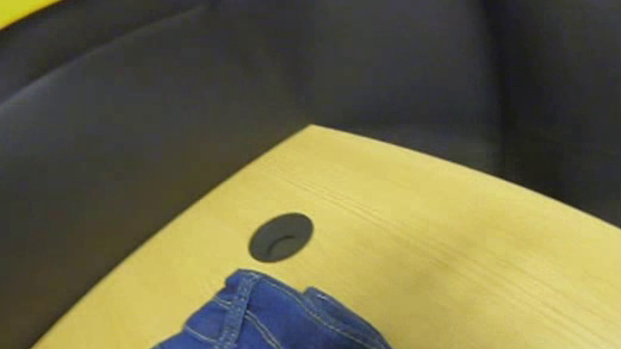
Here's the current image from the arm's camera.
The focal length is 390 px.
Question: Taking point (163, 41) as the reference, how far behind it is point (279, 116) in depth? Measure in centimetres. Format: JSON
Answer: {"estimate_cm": 11.7}

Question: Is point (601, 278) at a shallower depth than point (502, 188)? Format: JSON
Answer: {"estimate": true}

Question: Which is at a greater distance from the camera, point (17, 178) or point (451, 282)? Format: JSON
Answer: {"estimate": "point (17, 178)"}

